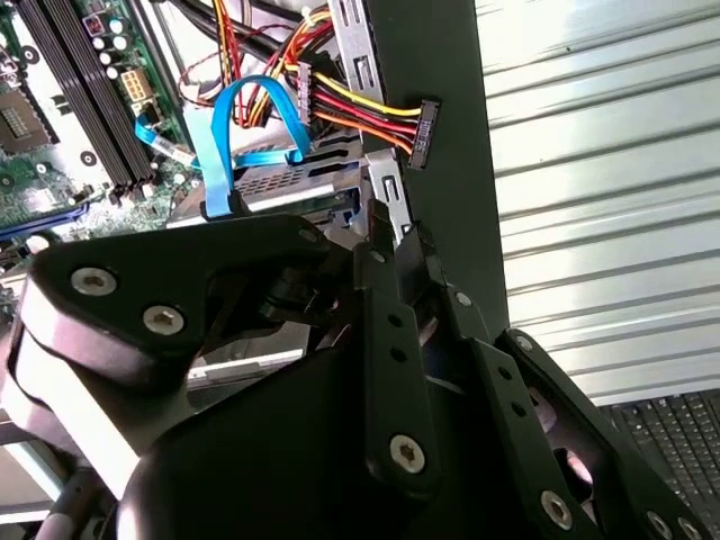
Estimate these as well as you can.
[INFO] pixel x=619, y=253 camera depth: 401 mm
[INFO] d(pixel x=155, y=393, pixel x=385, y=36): 140 mm
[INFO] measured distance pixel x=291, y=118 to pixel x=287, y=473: 196 mm
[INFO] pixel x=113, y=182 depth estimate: 350 mm
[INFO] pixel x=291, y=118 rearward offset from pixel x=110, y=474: 161 mm
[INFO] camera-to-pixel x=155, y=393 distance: 70 mm
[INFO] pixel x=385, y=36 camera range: 156 mm
